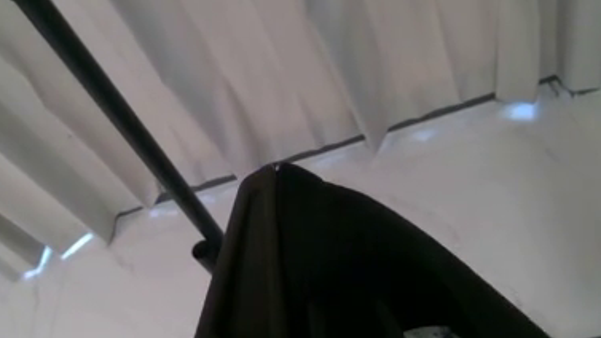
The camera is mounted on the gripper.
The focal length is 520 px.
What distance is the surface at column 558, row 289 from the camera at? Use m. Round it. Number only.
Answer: 1.1
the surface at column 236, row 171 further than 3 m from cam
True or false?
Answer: false
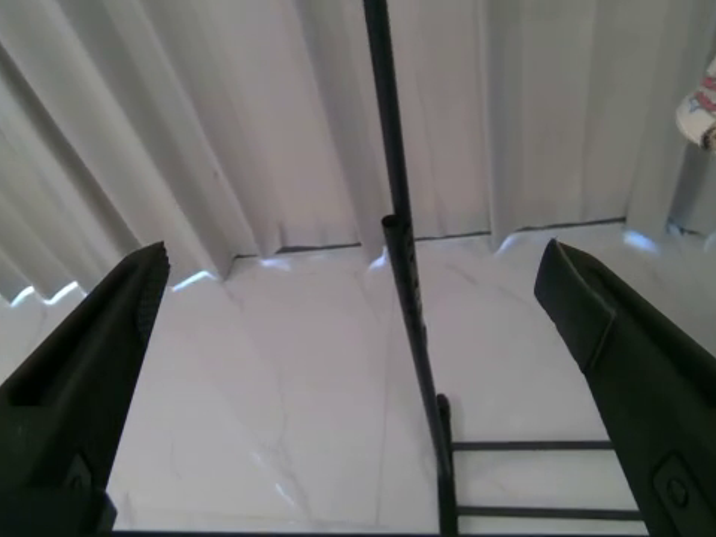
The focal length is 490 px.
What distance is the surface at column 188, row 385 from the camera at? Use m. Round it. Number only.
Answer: 1.3
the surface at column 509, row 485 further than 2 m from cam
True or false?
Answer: false
